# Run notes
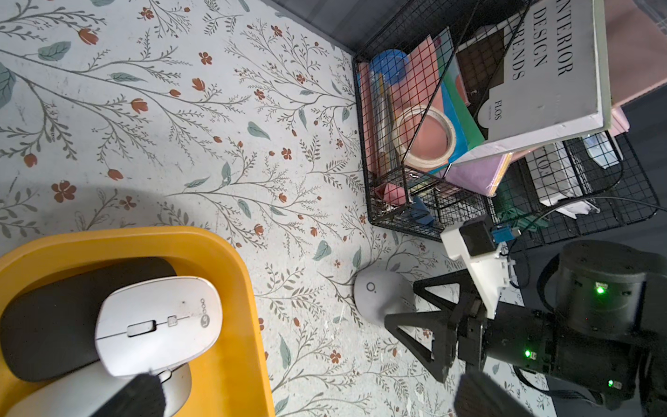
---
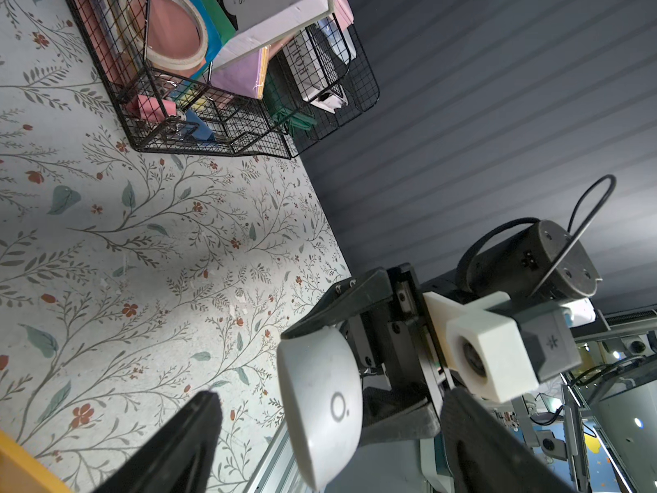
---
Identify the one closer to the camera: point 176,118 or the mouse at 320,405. mouse at 320,405
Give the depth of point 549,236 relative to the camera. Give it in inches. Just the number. 7.8
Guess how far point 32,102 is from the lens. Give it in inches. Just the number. 10.3
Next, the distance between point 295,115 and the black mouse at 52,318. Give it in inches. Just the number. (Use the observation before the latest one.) 13.1
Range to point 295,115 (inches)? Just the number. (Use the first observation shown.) 17.0
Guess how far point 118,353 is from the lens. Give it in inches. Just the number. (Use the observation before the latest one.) 7.2
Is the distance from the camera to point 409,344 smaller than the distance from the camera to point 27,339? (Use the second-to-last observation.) No.
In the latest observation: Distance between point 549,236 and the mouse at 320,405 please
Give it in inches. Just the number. 7.7
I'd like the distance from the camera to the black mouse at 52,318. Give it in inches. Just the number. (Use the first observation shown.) 7.5
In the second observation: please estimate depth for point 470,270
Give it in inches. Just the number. 9.0
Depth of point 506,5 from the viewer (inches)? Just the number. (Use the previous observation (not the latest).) 20.7
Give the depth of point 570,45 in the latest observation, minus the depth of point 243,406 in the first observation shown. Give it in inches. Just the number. 13.6
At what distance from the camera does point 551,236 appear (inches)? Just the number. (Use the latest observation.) 7.9
